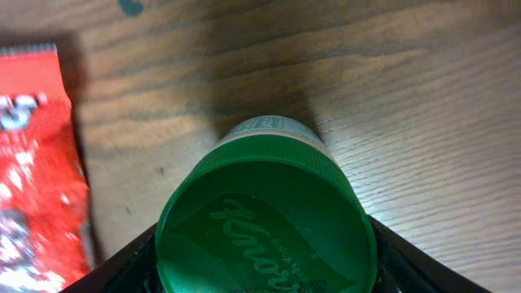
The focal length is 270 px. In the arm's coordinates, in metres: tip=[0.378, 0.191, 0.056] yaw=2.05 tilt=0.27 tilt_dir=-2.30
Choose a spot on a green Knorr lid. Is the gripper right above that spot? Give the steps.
Green Knorr lid: pixel (264, 232)
Where the gripper would land: (257, 242)
Gap right in the picture ≈ 0.003 m
Gap up in the picture ≈ 0.013 m
Picture right, in the arm's axes = (cos(yaw), sin(yaw)) = (cos(2.05), sin(2.05)) = (-0.461, 0.887)
Picture up, in the arm's axes = (-sin(yaw), cos(yaw)) = (-0.887, -0.461)
Move = gap right · picture right + gap up · picture up = 0.003 · (-0.461, 0.887) + 0.013 · (-0.887, -0.461) = (-0.013, -0.003) m
New position = tip + move = (0.378, 0.191) + (-0.013, -0.003) = (0.365, 0.188) m
Length of the move = √((-0.013)² + (-0.003)²) = 0.013 m
Lined up (within 0.02 m)? 0.013 < 0.02, so yes
